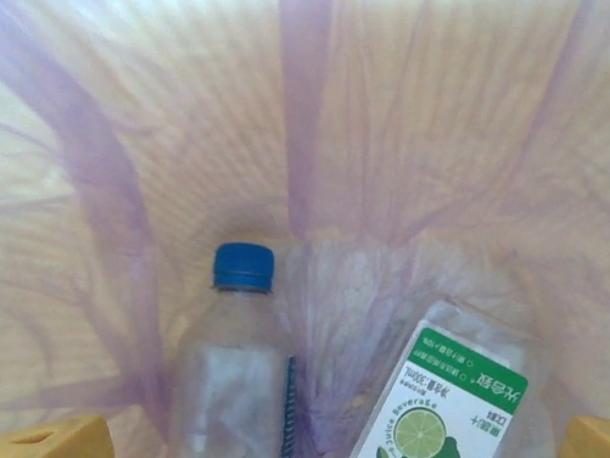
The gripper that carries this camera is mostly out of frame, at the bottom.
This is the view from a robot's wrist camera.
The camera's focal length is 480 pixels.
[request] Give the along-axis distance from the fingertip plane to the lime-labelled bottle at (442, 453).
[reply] 8.4 centimetres
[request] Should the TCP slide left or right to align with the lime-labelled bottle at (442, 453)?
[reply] Right
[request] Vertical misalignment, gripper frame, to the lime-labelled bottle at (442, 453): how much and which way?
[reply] 9.8 centimetres down
